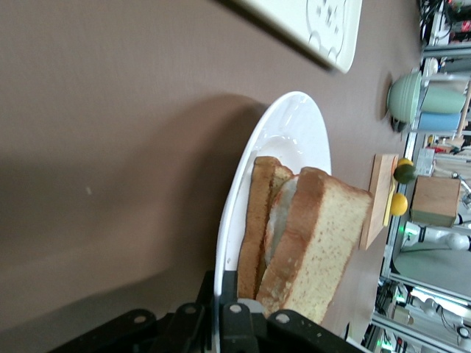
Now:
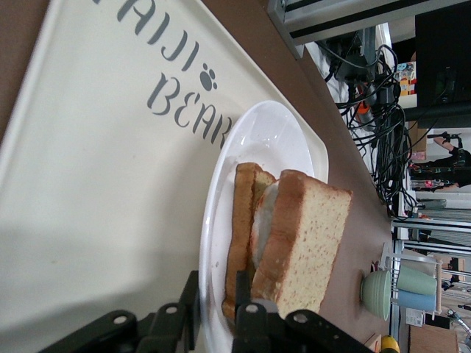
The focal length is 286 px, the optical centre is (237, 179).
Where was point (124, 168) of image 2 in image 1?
out of view
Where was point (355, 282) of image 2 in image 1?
[384, 78]
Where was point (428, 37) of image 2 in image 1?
out of view
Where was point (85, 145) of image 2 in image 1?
out of view
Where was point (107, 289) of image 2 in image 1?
out of view
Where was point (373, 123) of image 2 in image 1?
out of view
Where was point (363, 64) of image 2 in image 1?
out of view
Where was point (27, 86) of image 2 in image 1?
out of view
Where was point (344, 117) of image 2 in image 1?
out of view
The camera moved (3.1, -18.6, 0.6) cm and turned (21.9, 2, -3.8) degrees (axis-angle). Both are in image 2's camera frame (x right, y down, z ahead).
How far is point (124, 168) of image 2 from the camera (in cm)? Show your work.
In image 1: out of view, so can't triangulate
Estimated depth ≈ 15.3 cm
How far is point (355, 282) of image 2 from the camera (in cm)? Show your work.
In image 1: (384, 78)
Lens distortion: small
With the camera's turn undone = (384, 78) rotated by (-21.9, -2, 3.8) degrees = (367, 201)
Shift in y = 201 − 282 = -81 px
Pixels from centre = 201 − 179 = 22 px
Depth = (focal length × move down − pixels from centre × move ahead) / shift = (286 × (-18.6) − 22 × 0.6) / (-81) = (-5319.6 − 13.2) / (-81) = -5332.8 / (-81) = 65.8 cm
